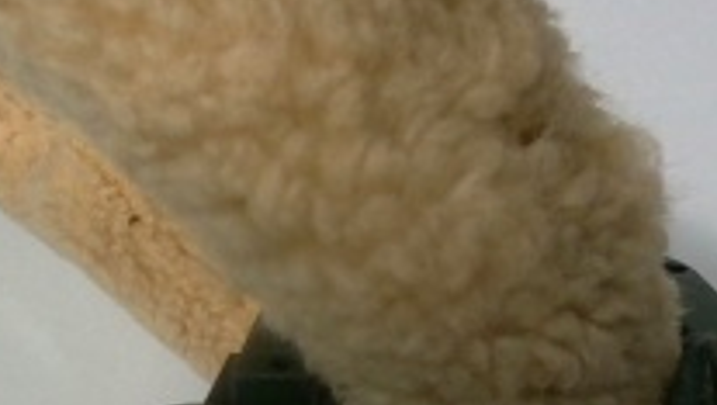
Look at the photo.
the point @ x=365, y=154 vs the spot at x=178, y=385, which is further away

From the camera's viewpoint, the farther of the point @ x=365, y=154 and the spot at x=178, y=385 is the spot at x=178, y=385.

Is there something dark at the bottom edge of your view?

Yes, there are dark parts at the bottom left and bottom right.

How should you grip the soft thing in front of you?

Firmly but gently, without snagging the pile.

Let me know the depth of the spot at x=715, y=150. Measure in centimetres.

The spot at x=715, y=150 sits 17.9 cm from the camera.

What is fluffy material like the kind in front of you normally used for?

It is normally used to make things soft, warm and padded.

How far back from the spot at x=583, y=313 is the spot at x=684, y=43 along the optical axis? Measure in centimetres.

The spot at x=684, y=43 is more remote from the camera than the spot at x=583, y=313 by 12.2 cm.

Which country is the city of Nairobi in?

Kenya

